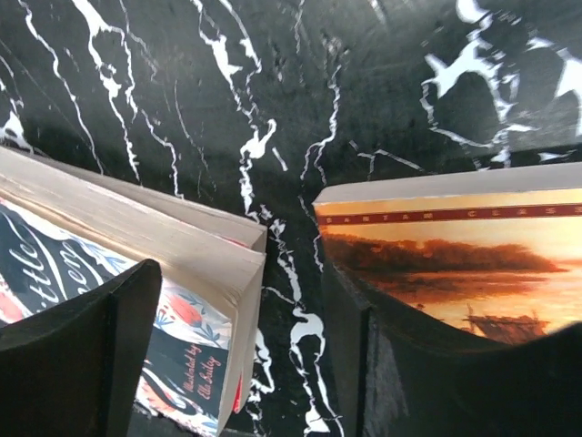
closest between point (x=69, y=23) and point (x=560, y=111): Point (x=560, y=111)
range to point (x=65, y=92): 0.199 m
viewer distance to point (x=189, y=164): 0.192 m
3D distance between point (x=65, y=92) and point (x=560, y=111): 0.218 m
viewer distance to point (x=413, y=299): 0.158 m
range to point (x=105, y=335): 0.092 m
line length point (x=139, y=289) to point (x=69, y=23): 0.143 m
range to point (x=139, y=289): 0.120 m
